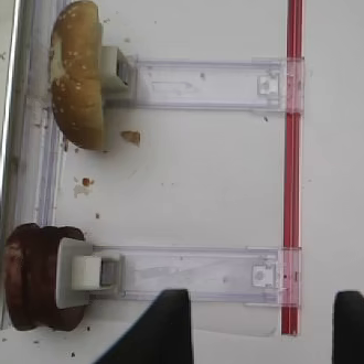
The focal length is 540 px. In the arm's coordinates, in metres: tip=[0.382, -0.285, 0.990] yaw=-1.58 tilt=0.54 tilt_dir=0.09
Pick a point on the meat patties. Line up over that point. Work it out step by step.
Meat patties: at (34, 278)
Where the gripper would land: (280, 291)
Gap right in the image: about -0.134 m
Gap up in the image: about 0.009 m
Image right, in the arm's axes = (cos(yaw), sin(yaw)) = (cos(-1.58), sin(-1.58)) = (-0.009, -1.000)
Image up, in the arm's axes = (-sin(yaw), cos(yaw)) = (1.000, -0.009)
Move = gap right * image right + gap up * image up = -0.134 * (-0.009, -1.000) + 0.009 * (1.000, -0.009) = (0.010, 0.134) m
Target = tip + move = (0.382, -0.285) + (0.010, 0.134) = (0.392, -0.151) m
Distance to move = sqrt(0.010^2 + 0.134^2) = 0.134 m
Lined up already (within 0.02 m)? 0.134 >= 0.02, so no
